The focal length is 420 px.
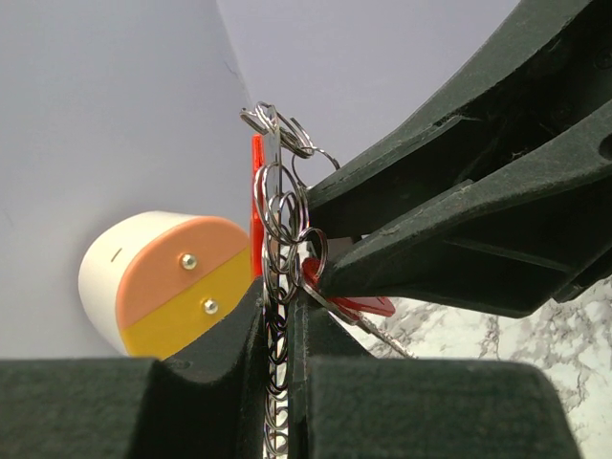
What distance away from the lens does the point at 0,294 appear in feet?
1.80

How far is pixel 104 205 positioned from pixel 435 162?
2.099 feet

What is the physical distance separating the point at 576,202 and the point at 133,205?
27.03 inches

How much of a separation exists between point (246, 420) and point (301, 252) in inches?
2.76

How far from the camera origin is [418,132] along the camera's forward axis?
0.12m

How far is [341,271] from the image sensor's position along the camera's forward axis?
0.366 ft

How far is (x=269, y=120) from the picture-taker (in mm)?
123

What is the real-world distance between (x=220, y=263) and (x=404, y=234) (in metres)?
0.50

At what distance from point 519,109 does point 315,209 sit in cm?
7.2

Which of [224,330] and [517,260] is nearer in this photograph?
[224,330]

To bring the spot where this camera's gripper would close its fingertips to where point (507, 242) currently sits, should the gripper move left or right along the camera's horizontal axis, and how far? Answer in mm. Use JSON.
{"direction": "right", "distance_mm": 67}

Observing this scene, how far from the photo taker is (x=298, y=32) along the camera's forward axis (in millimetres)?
778

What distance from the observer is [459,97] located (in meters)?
0.12

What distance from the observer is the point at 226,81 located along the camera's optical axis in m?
0.85

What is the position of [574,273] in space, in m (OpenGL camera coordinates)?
(0.083, -0.014, -0.128)

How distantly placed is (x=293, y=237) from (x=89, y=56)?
653 mm

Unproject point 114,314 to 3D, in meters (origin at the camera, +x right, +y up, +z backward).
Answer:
(-0.235, -0.104, -0.503)

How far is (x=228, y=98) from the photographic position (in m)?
0.86

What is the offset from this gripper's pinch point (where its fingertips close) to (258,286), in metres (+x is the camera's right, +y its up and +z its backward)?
(-0.007, 0.003, 0.020)

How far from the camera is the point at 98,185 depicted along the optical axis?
645 mm

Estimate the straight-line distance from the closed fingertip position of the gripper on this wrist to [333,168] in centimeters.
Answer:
75.8

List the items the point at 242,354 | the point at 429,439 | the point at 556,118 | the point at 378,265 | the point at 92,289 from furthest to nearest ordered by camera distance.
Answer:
the point at 92,289 → the point at 556,118 → the point at 378,265 → the point at 242,354 → the point at 429,439

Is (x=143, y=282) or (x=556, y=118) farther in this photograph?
(x=143, y=282)

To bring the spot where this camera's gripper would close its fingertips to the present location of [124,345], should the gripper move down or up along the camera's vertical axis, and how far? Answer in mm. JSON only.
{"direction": "down", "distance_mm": 123}

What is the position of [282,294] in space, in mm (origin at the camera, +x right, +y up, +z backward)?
(-7, -19, -120)

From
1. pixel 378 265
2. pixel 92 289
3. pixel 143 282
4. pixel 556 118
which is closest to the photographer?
pixel 378 265
